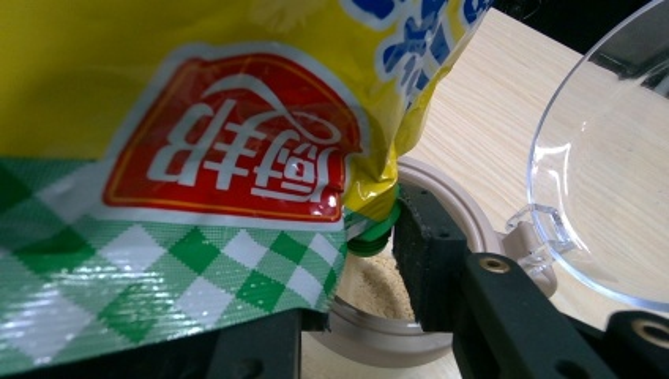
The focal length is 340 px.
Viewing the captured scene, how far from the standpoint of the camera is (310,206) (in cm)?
7.0

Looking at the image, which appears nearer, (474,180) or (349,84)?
(349,84)

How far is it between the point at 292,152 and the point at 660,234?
324mm

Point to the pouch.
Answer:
(196, 119)

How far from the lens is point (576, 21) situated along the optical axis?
58.15 inches

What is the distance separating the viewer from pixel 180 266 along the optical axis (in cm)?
5.4

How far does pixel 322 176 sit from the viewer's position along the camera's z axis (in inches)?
2.80

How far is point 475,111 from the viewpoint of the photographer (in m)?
0.338

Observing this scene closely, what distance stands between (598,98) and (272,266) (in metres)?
0.117

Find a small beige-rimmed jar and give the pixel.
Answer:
(371, 335)

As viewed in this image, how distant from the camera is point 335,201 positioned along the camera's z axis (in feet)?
0.241

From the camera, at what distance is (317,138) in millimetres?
68

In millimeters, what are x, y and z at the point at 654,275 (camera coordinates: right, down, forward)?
(220, 59, 235)

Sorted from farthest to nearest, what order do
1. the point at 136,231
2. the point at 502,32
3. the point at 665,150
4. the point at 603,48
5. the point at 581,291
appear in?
the point at 502,32, the point at 665,150, the point at 581,291, the point at 603,48, the point at 136,231

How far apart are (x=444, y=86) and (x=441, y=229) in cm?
32.0

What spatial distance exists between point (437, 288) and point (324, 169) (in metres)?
0.037

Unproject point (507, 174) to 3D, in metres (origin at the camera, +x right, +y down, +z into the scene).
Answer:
(0.144, -0.012, 0.285)

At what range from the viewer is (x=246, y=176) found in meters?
0.063

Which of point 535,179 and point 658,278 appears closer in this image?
point 535,179
